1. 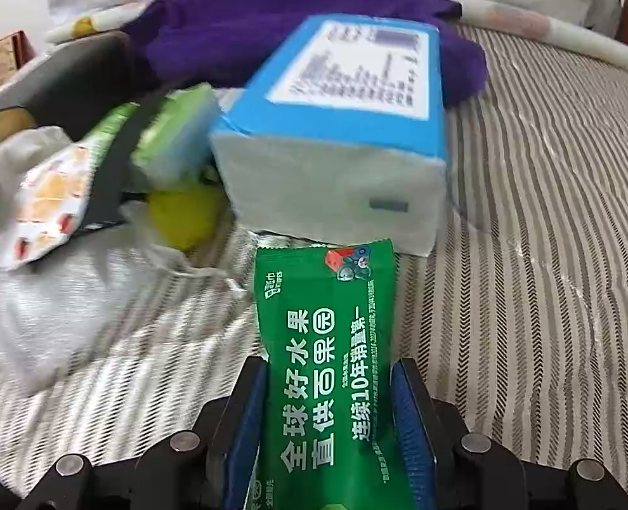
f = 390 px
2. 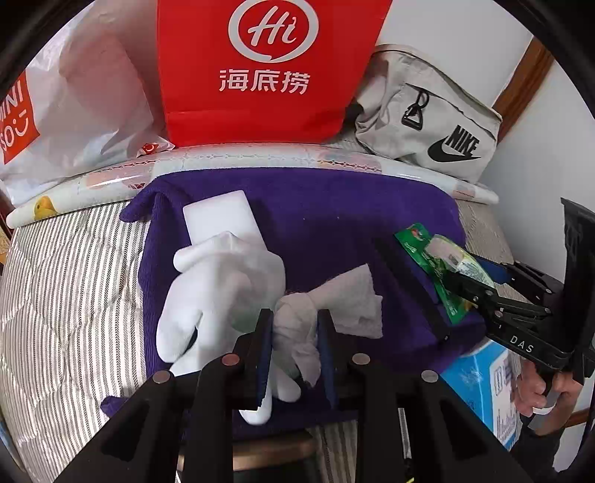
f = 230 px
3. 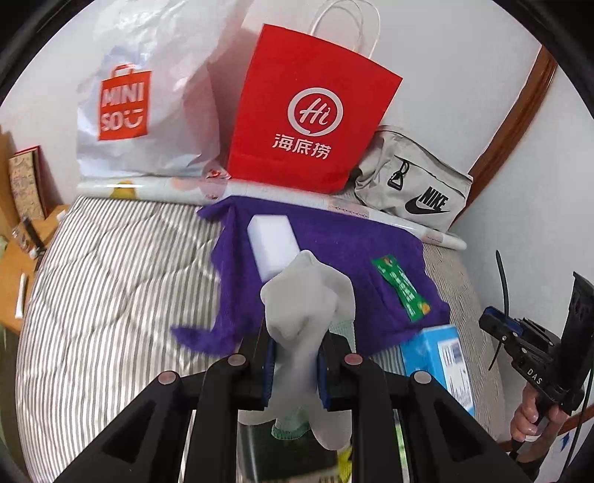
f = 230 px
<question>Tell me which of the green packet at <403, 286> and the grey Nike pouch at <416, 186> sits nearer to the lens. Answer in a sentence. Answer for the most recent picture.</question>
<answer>The green packet is nearer the lens.</answer>
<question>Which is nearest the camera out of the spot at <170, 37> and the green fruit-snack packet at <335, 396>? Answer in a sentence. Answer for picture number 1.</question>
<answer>That's the green fruit-snack packet at <335, 396>.</answer>
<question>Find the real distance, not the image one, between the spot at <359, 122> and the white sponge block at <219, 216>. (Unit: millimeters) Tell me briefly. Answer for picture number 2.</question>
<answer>265 mm or so.</answer>
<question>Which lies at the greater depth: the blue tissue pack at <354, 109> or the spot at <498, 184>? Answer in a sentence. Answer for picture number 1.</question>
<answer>The spot at <498, 184> is the more distant one.</answer>
